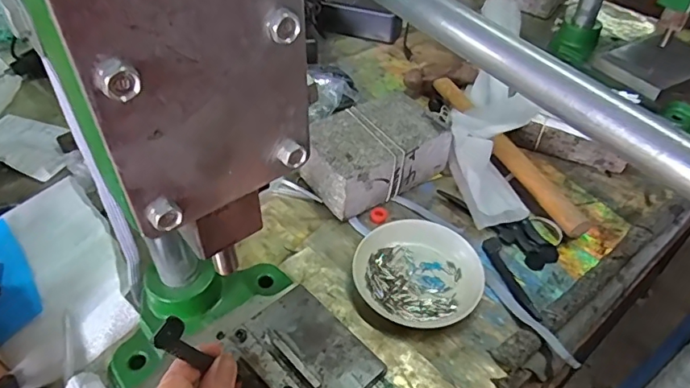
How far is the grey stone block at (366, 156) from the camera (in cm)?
56.2
